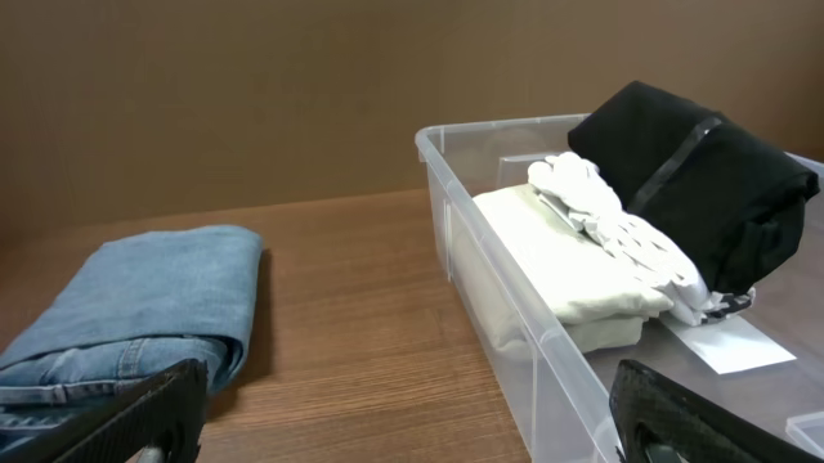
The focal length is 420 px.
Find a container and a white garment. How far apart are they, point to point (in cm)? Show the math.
Container: at (479, 154), depth: about 44.4 cm
White garment: at (576, 192), depth: about 38.1 cm
Offset in the image plane: about 9.1 cm
Depth offset = 44.4 - 38.1 = 6.3 cm
Distance = sqrt(offset in the image plane^2 + depth offset^2) = sqrt(9.1^2 + 6.3^2) = 11.1 cm
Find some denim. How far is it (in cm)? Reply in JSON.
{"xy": [152, 308], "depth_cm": 33.0}
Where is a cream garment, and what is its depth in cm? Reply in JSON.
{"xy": [601, 302], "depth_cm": 28.8}
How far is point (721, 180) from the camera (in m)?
0.301
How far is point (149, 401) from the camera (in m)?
0.075
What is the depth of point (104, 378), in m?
0.272
